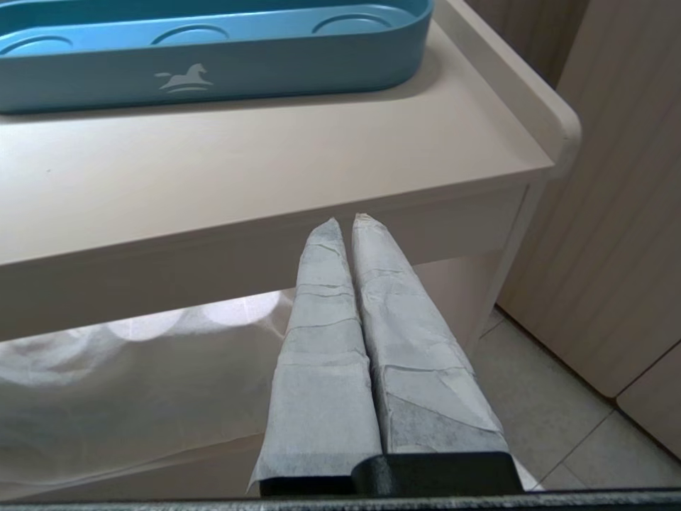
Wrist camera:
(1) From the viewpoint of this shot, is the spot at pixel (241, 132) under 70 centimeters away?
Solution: yep
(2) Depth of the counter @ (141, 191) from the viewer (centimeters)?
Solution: 31.7 centimeters
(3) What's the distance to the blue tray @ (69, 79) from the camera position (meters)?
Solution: 0.362 meters
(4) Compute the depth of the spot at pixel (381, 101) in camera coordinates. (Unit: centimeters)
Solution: 38.4 centimeters
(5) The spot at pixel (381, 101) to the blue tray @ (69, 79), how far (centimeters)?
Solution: 26.1 centimeters
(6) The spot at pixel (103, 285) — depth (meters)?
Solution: 0.321 meters
